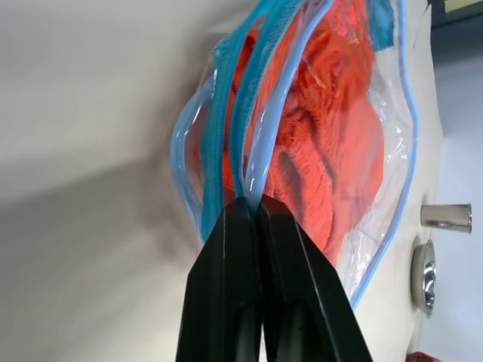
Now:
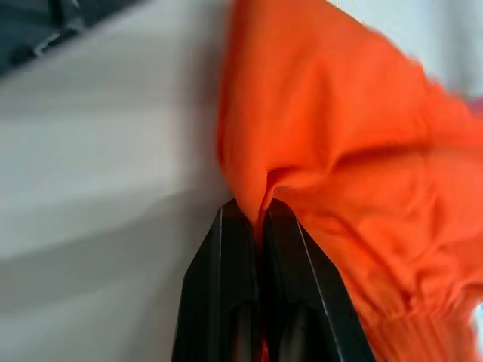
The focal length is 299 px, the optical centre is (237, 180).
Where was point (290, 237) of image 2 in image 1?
on the gripper
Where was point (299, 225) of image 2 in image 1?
on the gripper
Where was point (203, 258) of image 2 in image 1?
on the gripper
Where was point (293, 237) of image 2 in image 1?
on the gripper
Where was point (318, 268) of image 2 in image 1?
on the gripper
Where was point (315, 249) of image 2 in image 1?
on the gripper
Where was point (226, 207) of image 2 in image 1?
on the gripper
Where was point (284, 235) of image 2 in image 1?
on the gripper
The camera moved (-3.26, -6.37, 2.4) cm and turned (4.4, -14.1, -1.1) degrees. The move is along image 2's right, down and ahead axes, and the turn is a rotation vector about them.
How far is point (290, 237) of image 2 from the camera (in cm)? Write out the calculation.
Match in image 1: it moves with the camera, so can't triangulate
Estimated depth ≈ 7.0 cm
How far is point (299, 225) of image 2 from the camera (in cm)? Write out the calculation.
Match in image 1: it moves with the camera, so can't triangulate
Estimated depth ≈ 7.3 cm
